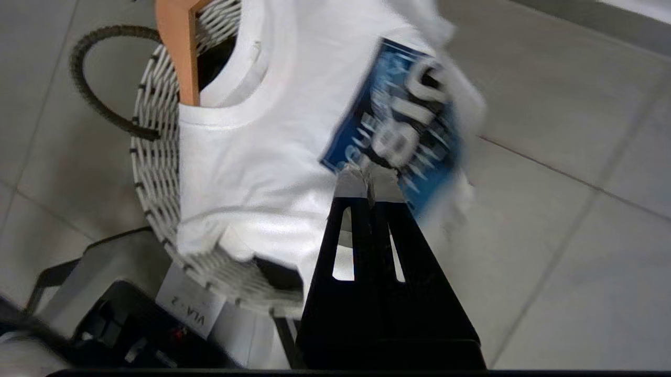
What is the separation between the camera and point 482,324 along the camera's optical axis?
636mm

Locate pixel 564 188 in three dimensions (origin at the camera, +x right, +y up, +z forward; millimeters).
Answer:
(394, -1, 585)

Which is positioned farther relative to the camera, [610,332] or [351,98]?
[610,332]

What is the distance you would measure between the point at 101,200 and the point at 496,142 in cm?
90.3

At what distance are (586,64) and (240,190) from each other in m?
0.598

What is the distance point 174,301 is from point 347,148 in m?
0.364

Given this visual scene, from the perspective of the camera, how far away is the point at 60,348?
0.384 m

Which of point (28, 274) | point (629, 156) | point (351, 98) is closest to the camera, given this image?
point (351, 98)

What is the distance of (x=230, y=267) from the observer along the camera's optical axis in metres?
0.413

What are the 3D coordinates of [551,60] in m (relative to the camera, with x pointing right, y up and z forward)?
(0.366, 0.219, 0.579)

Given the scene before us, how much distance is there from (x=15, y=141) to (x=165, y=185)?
762 millimetres

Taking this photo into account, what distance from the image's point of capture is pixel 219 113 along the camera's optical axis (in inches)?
14.45

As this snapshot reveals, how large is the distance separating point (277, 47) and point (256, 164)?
0.394 ft

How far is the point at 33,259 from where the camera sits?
909mm

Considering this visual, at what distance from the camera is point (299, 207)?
0.324 m

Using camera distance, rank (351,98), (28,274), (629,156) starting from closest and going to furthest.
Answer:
(351,98) < (629,156) < (28,274)

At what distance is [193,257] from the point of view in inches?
15.93

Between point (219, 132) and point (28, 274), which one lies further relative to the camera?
point (28, 274)

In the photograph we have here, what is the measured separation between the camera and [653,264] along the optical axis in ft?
1.830

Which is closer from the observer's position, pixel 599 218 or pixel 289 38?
pixel 289 38

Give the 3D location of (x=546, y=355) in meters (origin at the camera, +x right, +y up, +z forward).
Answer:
(0.376, -0.303, 0.605)

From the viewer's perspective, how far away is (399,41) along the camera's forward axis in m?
0.307

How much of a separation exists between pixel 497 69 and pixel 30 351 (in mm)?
757
